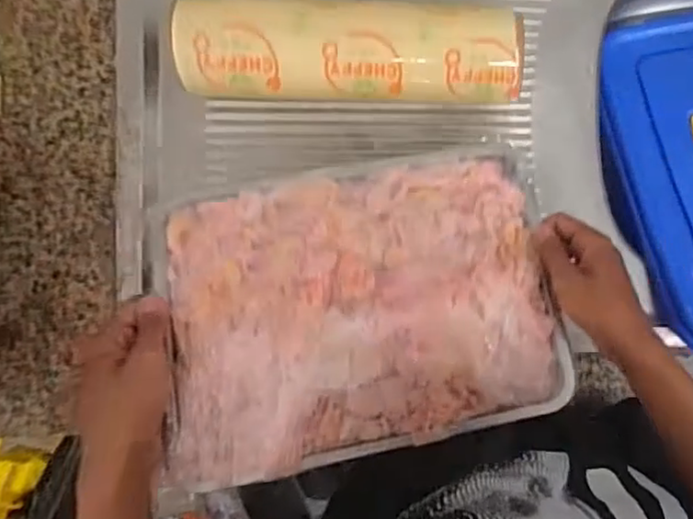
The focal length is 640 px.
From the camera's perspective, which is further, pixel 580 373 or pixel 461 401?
pixel 580 373

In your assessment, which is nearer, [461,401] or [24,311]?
[461,401]

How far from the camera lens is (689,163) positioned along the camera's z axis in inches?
25.52

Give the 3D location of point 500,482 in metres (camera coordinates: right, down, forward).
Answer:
(0.096, 0.136, 0.393)

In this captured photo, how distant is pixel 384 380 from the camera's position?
518 mm

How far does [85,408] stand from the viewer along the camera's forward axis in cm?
52.6

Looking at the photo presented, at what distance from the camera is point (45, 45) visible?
0.692m

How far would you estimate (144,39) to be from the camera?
680mm

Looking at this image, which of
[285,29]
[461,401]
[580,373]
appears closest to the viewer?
[461,401]

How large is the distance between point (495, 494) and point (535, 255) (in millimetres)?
222

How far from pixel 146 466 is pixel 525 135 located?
1.464 feet

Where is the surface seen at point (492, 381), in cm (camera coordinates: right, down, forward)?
(12.0, 9.9, 51.8)

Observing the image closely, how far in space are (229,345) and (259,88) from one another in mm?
231

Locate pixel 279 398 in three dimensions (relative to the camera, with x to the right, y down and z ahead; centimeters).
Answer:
(-4.4, 10.5, 53.2)

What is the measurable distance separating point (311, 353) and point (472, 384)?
5.06 inches

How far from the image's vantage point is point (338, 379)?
0.521 meters

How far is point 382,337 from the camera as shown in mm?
514

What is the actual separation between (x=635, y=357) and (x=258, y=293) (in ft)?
0.985

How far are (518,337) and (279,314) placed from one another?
0.192 m

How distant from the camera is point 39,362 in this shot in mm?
715

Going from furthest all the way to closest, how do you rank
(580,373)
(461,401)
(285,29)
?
(580,373) > (285,29) > (461,401)

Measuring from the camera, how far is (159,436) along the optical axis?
53.1 cm

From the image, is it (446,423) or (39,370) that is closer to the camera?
(446,423)
